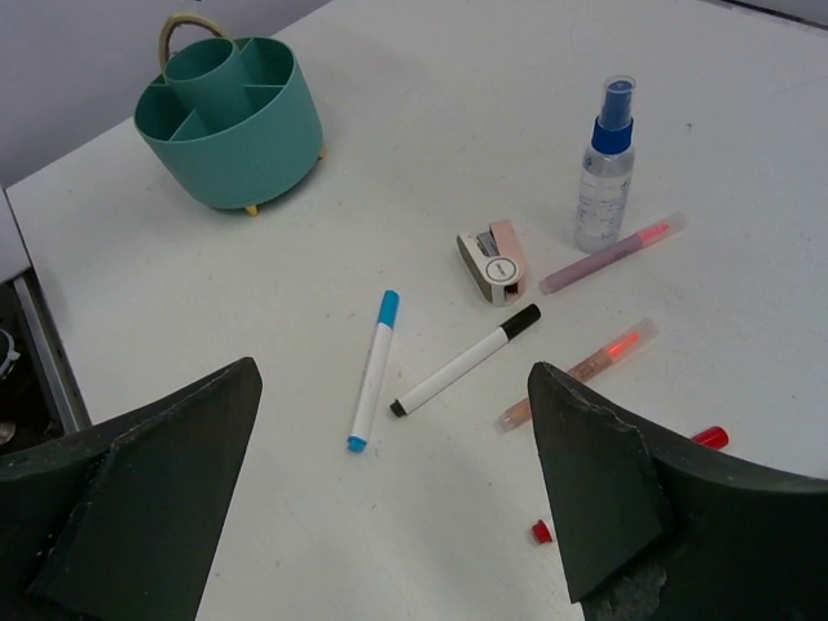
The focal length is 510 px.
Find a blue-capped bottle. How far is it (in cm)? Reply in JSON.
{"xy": [604, 168], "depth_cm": 31.3}
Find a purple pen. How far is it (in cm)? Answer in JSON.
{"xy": [611, 254], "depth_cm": 36.6}
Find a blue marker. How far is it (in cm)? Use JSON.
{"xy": [373, 369], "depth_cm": 35.2}
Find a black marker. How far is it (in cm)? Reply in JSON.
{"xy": [466, 360], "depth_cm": 34.3}
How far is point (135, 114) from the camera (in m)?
0.431
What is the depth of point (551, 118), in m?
0.470
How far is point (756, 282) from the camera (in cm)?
34.0
